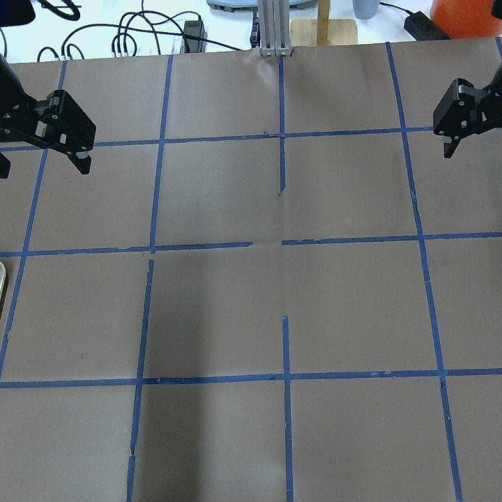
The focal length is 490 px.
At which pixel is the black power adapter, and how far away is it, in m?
(422, 28), 1.154 m
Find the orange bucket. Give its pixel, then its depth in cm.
(457, 19), 110.2 cm
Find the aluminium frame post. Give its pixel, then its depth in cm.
(274, 15), 97.0 cm
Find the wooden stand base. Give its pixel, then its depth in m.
(325, 31), 1.144 m
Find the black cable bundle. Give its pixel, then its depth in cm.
(189, 27), 121.9 cm
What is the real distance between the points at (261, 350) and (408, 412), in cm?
24.8
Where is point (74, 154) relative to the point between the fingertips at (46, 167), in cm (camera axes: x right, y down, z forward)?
4.6, -0.7, -3.6
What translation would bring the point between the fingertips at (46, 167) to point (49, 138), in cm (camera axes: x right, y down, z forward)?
3.4, -1.6, -6.8
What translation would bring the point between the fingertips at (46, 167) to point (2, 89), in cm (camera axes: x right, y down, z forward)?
2.4, -4.2, -12.9
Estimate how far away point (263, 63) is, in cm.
105.9
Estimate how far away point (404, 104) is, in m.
0.993
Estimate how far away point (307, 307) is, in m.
0.834
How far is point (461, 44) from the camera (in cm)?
105.5
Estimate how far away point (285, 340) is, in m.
0.807
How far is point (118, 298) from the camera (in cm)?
86.1
